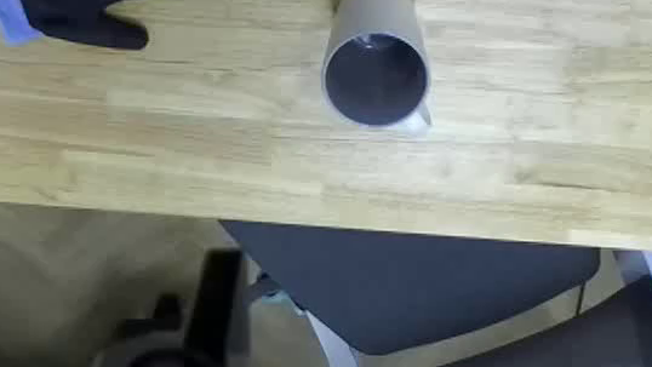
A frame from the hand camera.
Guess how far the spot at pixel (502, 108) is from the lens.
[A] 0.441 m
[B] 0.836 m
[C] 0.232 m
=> B
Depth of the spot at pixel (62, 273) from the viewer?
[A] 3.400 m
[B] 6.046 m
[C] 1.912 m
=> C
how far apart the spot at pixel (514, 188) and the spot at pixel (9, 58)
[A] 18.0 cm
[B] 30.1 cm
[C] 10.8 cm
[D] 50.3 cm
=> D
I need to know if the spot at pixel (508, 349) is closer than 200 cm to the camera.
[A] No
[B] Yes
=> B
